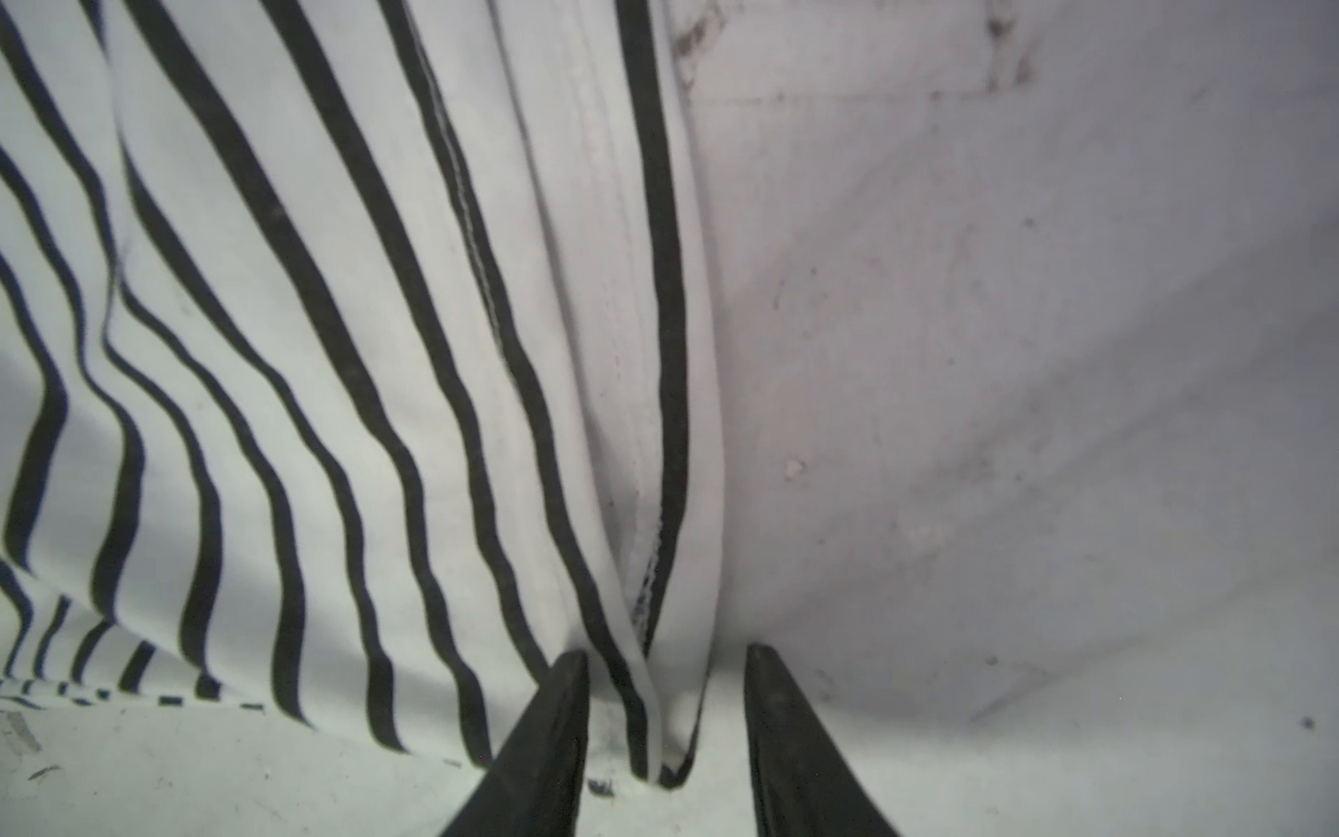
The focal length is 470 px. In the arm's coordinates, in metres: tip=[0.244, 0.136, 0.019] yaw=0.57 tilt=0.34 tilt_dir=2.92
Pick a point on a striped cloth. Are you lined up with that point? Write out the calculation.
Striped cloth: pixel (360, 411)
Where the gripper would land: (660, 666)
Error right in the image ~ -0.058 m
Error up in the image ~ 0.048 m
Image right, in the arm's axes = (cos(yaw), sin(yaw)) = (cos(0.57), sin(0.57)) = (0.842, 0.540)
Image up, in the arm's axes = (-sin(yaw), cos(yaw)) = (-0.540, 0.842)
Move = error right * image right + error up * image up = -0.058 * (0.842, 0.540) + 0.048 * (-0.540, 0.842) = (-0.075, 0.009) m
Goal = tip + move = (0.244, 0.136) + (-0.075, 0.009) = (0.169, 0.145) m
Distance to move = sqrt((-0.075)**2 + 0.009**2) = 0.076 m
Lined up (within 0.02 m)? 0.076 >= 0.02, so no
